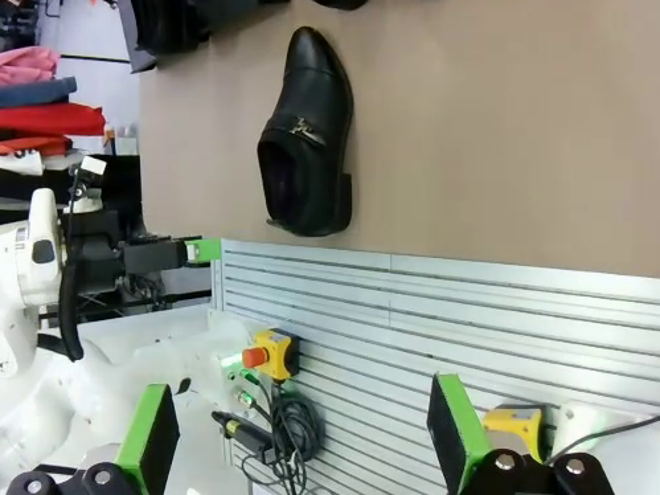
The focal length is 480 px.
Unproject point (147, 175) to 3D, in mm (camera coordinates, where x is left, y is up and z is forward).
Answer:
(407, 163, 1018)

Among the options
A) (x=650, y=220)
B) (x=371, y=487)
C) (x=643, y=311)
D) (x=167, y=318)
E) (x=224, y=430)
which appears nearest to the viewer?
(x=650, y=220)

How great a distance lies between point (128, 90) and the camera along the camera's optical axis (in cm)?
327.7

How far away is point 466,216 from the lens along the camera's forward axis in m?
0.490

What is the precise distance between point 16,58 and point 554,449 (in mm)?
2391

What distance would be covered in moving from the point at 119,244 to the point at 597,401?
0.589 m

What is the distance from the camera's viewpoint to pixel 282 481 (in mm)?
953

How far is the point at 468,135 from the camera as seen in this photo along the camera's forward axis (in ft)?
1.566

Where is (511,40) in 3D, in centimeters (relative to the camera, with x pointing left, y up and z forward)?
(-18.3, 20.5, 42.8)

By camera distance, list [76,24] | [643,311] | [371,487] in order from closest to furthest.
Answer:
1. [643,311]
2. [371,487]
3. [76,24]

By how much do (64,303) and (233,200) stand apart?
0.389 m

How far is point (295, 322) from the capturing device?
90.9 cm

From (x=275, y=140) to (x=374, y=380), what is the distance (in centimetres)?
43.9

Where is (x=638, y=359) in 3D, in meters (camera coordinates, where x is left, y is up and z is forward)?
(-0.366, -0.129, 0.477)

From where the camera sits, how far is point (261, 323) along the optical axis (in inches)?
38.90

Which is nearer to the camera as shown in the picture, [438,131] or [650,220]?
[650,220]

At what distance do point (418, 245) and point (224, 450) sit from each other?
0.927 metres

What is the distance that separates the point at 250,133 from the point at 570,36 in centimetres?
49.7

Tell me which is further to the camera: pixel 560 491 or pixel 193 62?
pixel 193 62

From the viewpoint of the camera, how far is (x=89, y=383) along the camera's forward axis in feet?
2.352

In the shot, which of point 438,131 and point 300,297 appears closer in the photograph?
point 438,131

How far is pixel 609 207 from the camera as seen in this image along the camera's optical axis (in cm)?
38.2

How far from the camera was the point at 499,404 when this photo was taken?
24.37 inches
